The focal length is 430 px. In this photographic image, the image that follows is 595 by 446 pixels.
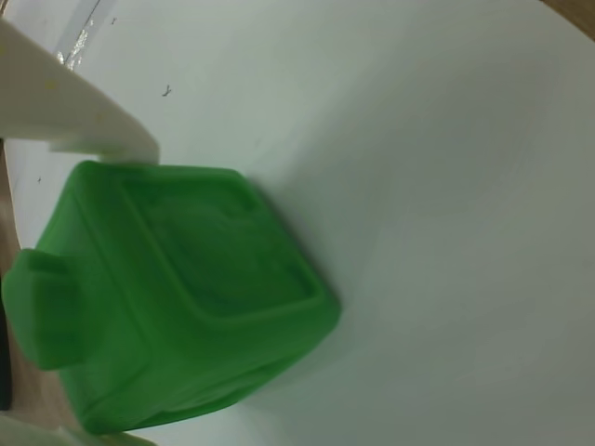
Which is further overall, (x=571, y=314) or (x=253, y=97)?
(x=253, y=97)

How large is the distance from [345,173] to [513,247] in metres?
0.073

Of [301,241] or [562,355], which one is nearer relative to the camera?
[562,355]

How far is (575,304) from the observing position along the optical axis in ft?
0.382

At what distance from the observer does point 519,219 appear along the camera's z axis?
5.15 inches

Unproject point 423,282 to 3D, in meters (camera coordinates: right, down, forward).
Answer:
(0.050, 0.027, 0.151)

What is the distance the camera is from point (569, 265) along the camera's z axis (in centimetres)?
11.9

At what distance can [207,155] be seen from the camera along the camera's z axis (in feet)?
0.695

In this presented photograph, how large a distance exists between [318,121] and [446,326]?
0.324 ft

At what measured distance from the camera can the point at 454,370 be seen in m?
0.141

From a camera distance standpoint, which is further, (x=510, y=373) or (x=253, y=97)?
(x=253, y=97)

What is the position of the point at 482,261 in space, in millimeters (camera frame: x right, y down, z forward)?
(69, 18, 138)

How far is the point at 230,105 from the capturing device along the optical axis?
0.206 m

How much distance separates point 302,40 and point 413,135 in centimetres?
7.0

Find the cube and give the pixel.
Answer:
(177, 297)

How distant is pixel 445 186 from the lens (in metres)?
0.147

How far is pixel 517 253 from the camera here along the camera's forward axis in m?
0.131

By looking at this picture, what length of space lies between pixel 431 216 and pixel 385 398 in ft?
0.249
